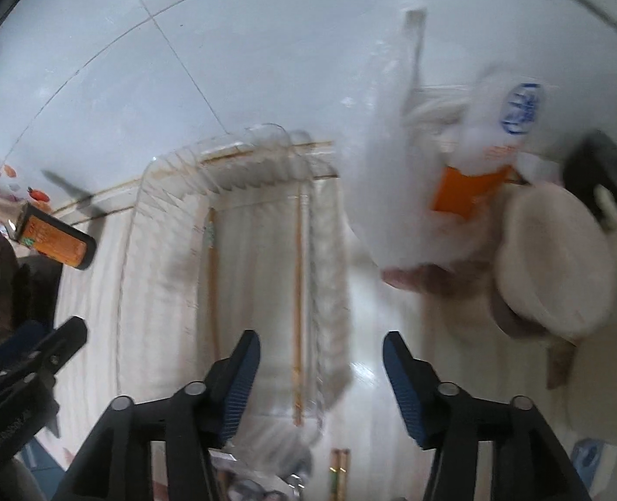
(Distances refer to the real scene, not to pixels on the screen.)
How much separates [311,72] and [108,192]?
35.5cm

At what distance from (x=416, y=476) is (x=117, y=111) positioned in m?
0.466

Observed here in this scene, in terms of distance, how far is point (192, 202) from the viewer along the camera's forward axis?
1.073 ft

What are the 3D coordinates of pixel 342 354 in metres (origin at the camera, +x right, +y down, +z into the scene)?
(0.031, 0.095, 0.232)

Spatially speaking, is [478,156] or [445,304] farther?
[445,304]

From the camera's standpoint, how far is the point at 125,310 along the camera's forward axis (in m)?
0.298

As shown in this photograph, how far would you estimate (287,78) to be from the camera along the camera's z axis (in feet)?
0.592

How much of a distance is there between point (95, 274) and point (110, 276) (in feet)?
0.163

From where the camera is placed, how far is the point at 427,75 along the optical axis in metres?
0.145

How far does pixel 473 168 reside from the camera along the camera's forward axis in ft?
0.497

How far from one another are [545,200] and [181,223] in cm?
35.9

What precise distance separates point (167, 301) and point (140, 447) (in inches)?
10.49

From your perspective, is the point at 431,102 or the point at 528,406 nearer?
the point at 528,406

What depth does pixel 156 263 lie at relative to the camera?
30.9 centimetres

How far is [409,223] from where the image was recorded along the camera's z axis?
0.504ft

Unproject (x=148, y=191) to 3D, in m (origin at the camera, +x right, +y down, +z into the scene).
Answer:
(-0.224, -0.085, 0.320)

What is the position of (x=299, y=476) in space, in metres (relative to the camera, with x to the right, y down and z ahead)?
(-0.012, 0.222, 0.196)

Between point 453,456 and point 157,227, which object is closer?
point 453,456

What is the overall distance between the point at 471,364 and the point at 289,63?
303 millimetres

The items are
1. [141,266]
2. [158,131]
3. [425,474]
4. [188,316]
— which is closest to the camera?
[425,474]

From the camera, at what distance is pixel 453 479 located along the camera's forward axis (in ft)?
0.118

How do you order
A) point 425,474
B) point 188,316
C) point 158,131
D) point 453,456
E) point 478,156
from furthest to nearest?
point 188,316, point 158,131, point 425,474, point 478,156, point 453,456

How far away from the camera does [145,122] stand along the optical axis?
0.216m
